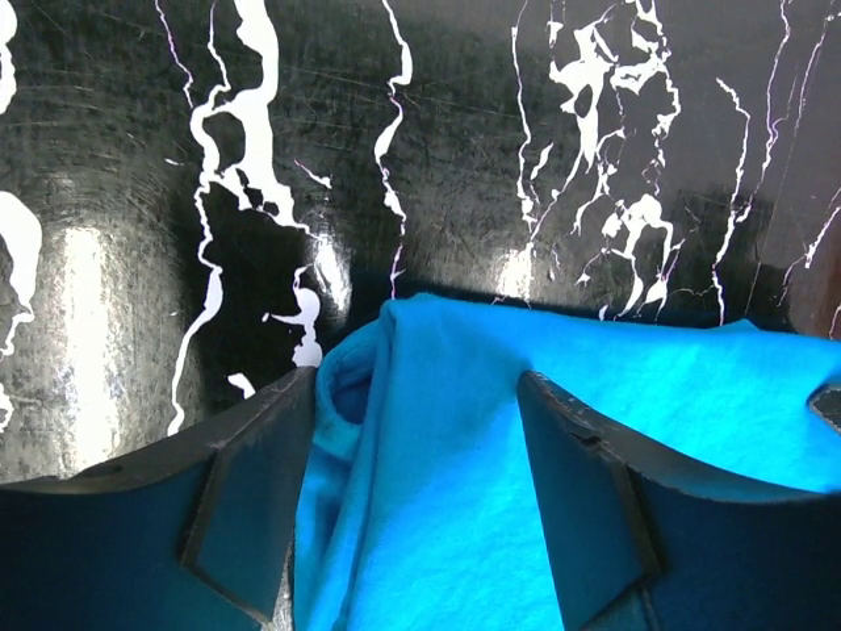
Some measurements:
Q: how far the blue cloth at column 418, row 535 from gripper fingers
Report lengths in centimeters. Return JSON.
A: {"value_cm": 4.3}
